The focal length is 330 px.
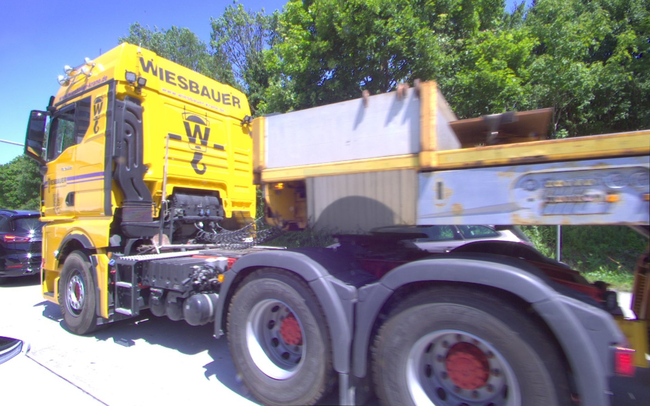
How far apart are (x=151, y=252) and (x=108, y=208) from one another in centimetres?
70

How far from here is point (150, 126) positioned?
14.2ft

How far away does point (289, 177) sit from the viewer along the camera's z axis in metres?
2.41

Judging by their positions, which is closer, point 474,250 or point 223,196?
point 474,250

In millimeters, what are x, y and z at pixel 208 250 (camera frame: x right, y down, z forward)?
(-1677, 571, 4759)

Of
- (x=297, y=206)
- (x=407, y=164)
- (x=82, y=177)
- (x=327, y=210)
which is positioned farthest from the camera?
(x=82, y=177)

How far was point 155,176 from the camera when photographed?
14.3 ft

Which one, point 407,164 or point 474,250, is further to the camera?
point 474,250

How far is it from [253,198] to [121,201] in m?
2.16

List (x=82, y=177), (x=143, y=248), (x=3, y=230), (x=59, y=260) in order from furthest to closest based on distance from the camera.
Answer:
(x=3, y=230) → (x=59, y=260) → (x=82, y=177) → (x=143, y=248)

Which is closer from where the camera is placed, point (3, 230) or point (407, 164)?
point (407, 164)

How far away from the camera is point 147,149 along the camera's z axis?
4.31 m

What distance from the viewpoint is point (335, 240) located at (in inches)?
112

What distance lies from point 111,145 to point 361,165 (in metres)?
3.30

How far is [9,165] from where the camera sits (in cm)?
5504

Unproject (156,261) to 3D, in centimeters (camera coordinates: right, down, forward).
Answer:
(-192, 57, 379)

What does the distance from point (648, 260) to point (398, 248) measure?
7.76 feet

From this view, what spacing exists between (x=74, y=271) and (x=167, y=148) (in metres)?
1.97

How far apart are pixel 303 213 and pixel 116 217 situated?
2.88 meters

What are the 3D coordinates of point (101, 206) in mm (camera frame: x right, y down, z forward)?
(-2710, -29, 4020)

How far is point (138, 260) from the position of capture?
11.9 feet

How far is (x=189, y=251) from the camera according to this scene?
16.4 ft

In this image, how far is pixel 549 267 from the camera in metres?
2.97
